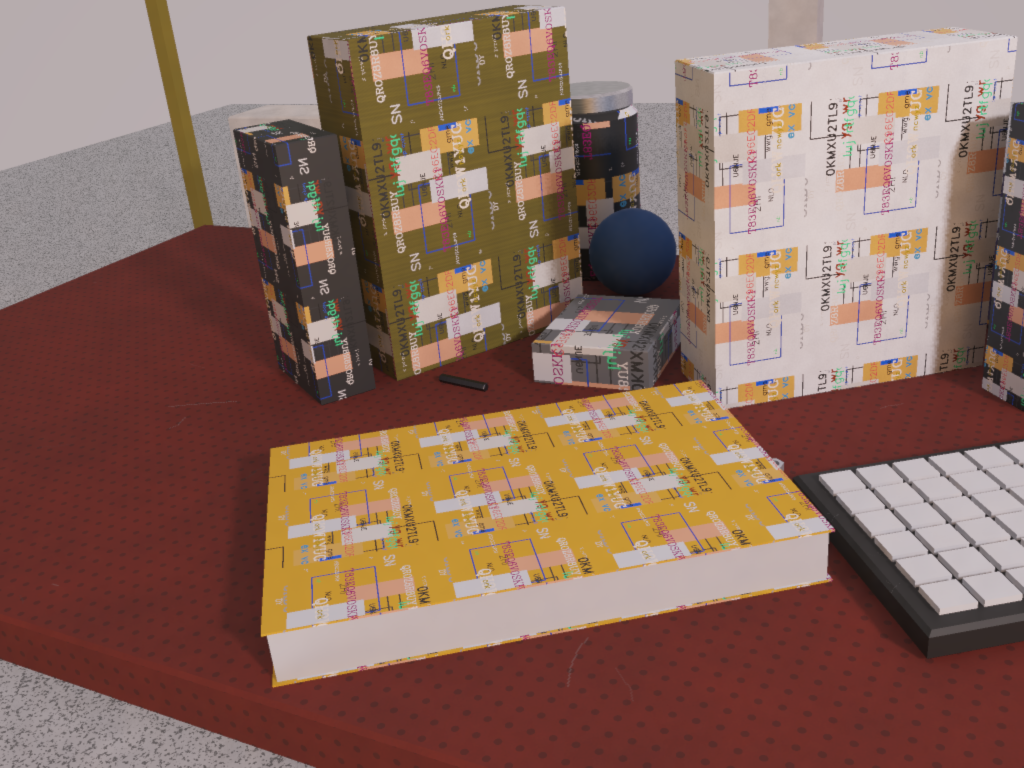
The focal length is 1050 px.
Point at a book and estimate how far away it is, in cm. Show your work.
Position in the image: (523, 529)
Opposite edges: (264, 569), (782, 471)
Size in the image = sqrt((782 - 264)^2 + (569 - 471)^2) = 527 px
True size ≈ 24.4 cm
Depth = focal length * true size / size in the image = 1050 * 24.4 / 527 = 48.6 cm
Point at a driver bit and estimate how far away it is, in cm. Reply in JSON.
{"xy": [463, 382], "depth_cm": 68.2}
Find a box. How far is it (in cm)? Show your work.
Position in the image: (306, 256)
Opposite edges: (282, 120), (336, 400)
Size in the image = sqrt((336 - 282)^2 + (400 - 120)^2) = 285 px
True size ≈ 18.0 cm
Depth = focal length * true size / size in the image = 1050 * 18.0 / 285 = 66.3 cm
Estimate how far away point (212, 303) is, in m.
0.885
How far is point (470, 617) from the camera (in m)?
0.435
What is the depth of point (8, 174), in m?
5.052
